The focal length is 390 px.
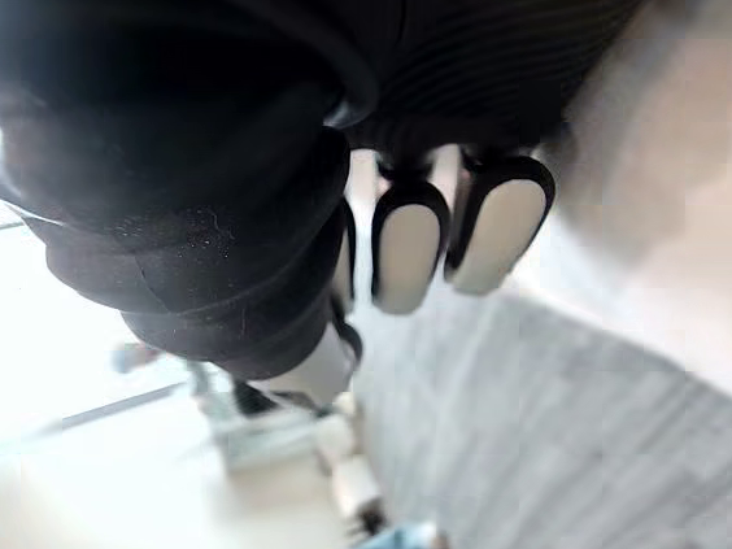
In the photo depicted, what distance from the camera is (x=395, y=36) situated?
6.6cm

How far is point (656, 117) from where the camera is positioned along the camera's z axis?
3.74 inches

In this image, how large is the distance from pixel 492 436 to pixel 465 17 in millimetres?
1123

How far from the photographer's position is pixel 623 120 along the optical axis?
0.10 meters

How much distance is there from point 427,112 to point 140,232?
0.06 metres

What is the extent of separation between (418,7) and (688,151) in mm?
73

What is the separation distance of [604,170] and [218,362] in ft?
0.36

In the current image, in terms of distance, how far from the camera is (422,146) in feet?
0.28

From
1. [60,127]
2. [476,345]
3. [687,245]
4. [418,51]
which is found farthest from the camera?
[476,345]

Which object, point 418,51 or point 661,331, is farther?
point 661,331

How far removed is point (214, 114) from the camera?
1.87 inches

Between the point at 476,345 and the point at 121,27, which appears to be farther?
the point at 476,345

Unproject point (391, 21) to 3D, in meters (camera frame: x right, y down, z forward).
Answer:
(0.004, -0.040, 0.063)

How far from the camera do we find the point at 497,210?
0.319 feet

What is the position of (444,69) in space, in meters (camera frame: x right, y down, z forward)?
(0.014, -0.037, 0.072)

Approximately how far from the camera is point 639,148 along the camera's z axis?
0.10m

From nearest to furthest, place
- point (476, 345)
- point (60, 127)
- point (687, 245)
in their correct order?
point (60, 127), point (687, 245), point (476, 345)

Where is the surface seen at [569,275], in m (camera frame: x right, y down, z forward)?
(0.069, 0.001, 0.138)

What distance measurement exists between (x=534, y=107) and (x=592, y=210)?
52 millimetres

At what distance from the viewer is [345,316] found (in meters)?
0.11

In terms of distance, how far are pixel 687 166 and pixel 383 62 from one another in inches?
3.00

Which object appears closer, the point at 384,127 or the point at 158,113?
the point at 158,113

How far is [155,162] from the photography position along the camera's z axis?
0.04 meters
